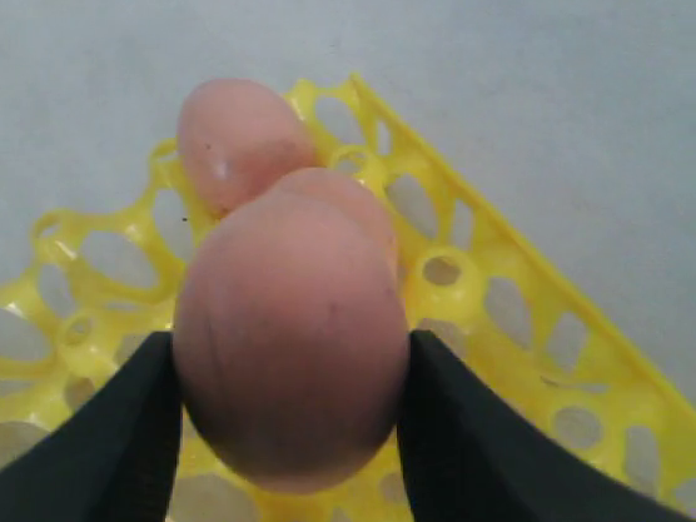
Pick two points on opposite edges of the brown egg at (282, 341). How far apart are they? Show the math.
Actual span: about 4.0 cm
Edge pixels: (175, 317), (404, 370)
Span in pixels = sqrt((404 - 175)^2 + (370 - 317)^2) = 235 px
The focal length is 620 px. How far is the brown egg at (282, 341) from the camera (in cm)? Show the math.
Distance = focal length * actual span / span in pixels = 620 * 4.0 / 235 = 10.6 cm
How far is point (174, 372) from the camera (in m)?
0.107
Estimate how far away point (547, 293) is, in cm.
19.5
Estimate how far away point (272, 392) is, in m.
0.097
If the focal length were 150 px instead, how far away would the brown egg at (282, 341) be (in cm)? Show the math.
Distance = focal length * actual span / span in pixels = 150 * 4.0 / 235 = 2.6 cm
